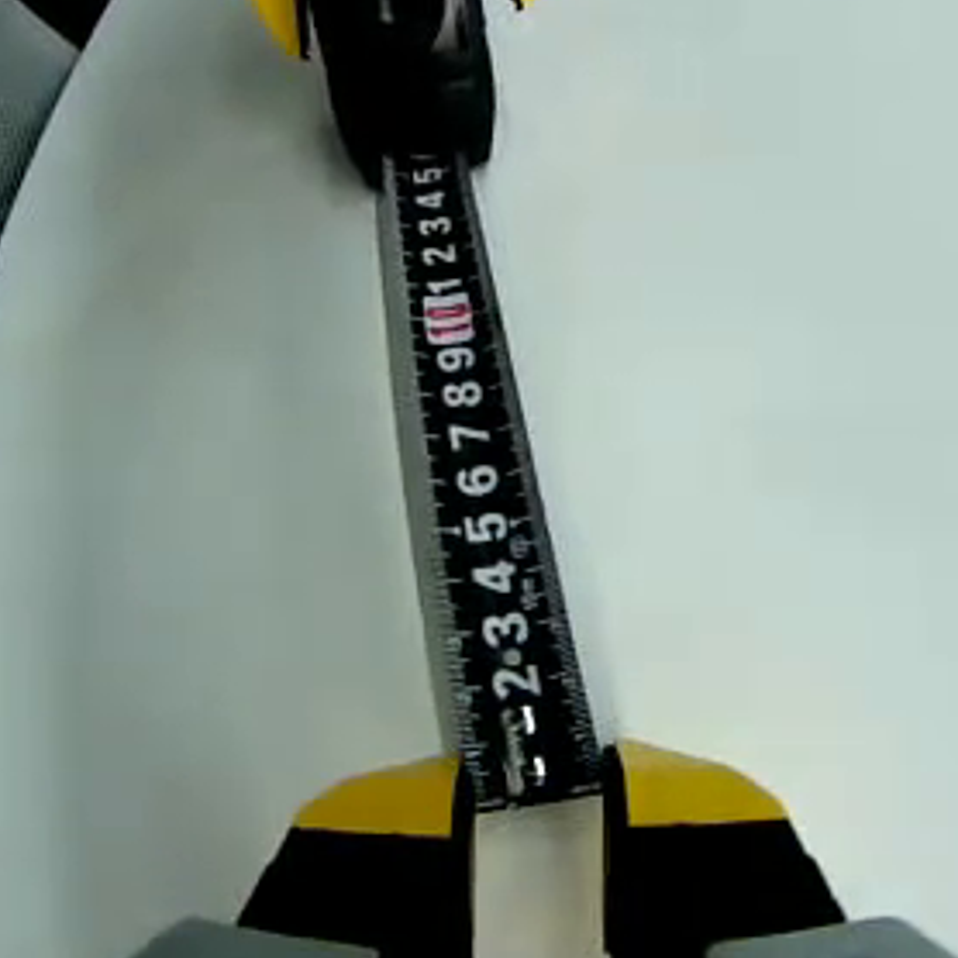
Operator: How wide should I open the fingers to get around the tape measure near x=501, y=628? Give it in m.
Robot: 0.026 meters.
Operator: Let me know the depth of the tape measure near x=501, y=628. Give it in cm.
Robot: 12.6 centimeters.
